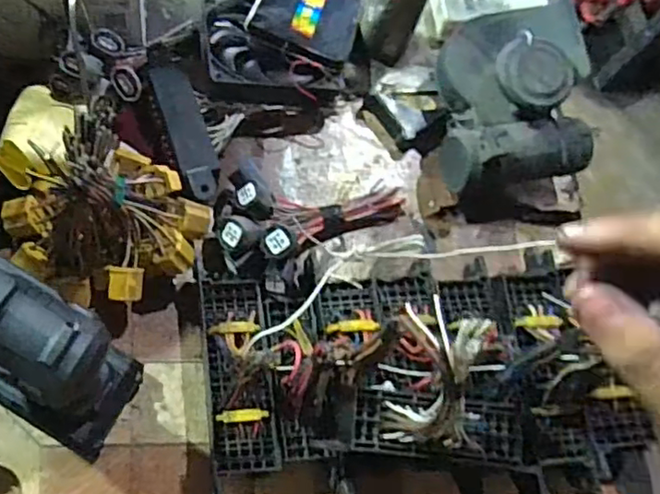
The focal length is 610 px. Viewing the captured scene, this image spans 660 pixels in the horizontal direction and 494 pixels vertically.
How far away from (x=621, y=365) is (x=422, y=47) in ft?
1.54

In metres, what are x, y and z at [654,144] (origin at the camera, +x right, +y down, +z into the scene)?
(0.831, -0.277, 1.879)

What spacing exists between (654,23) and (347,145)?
54.82 inches

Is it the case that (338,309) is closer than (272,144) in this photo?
Yes

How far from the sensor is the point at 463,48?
1.832 feet

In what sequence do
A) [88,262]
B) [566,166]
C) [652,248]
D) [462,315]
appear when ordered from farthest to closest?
[566,166] > [462,315] > [88,262] > [652,248]

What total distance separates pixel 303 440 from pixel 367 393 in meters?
0.06

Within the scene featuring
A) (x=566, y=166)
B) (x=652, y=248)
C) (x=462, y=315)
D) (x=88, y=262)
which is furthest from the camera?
(x=566, y=166)

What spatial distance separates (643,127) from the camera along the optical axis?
1878mm

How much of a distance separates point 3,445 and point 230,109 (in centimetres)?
33.2

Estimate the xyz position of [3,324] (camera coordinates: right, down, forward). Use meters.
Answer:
(-0.150, 0.036, 0.257)

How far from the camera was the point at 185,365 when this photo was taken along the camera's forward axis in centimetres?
46.6

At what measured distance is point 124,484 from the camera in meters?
0.43

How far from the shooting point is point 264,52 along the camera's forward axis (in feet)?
1.80

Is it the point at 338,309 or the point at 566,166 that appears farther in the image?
the point at 566,166

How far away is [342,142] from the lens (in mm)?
579

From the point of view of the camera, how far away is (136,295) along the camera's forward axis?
17.28 inches

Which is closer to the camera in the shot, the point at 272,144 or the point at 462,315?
the point at 462,315

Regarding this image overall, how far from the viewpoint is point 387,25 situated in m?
0.59

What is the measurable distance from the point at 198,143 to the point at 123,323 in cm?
16.1

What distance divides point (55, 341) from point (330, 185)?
0.34 metres

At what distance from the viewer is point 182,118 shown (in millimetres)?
500

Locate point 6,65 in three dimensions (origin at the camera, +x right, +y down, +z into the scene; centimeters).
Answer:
(-29.4, -16.6, 50.8)
